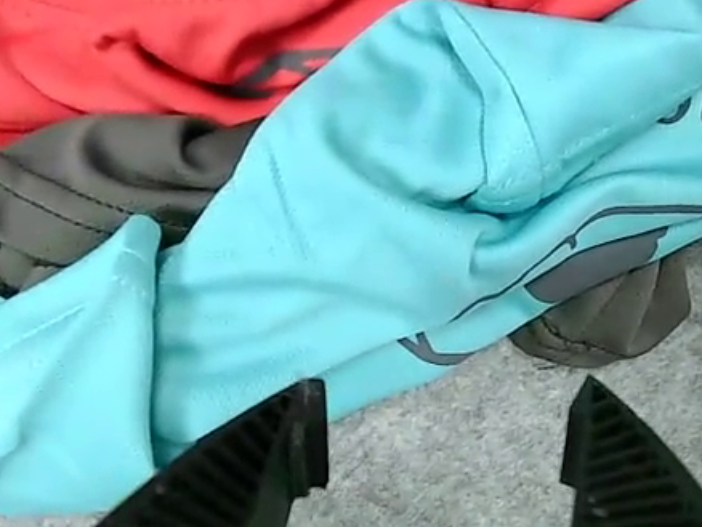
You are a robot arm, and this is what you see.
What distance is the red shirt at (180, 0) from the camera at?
Somewhere near 0.166 meters.
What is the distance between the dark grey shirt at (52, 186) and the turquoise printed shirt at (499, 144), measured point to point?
My estimate is 0.103 meters.
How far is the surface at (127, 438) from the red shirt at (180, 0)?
~0.098 meters
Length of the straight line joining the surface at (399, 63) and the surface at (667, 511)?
roughly 0.116 meters
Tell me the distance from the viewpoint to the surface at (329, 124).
Around 0.164 meters.
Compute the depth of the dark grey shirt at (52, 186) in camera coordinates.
Maybe 0.168 meters.
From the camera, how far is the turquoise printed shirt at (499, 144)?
The camera is 0.167 meters from the turquoise printed shirt at (499, 144).
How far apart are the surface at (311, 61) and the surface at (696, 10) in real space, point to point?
They're about 0.094 meters apart.
